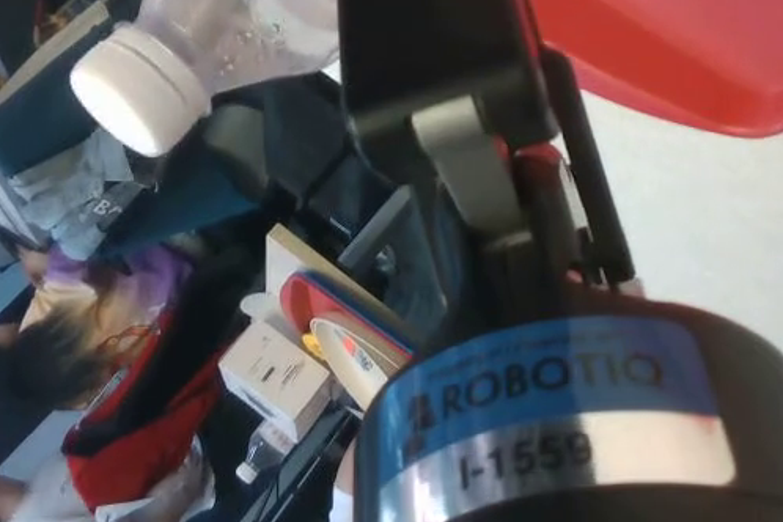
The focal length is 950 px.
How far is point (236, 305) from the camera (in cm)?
281.9
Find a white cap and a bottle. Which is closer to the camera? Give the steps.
White cap: at (129, 82), depth: about 23.6 cm
Bottle: at (269, 447), depth: about 161.2 cm
Compare the depths: 23.6 < 161.2
Closer: white cap
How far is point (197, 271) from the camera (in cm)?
280.9
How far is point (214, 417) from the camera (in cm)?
274.5
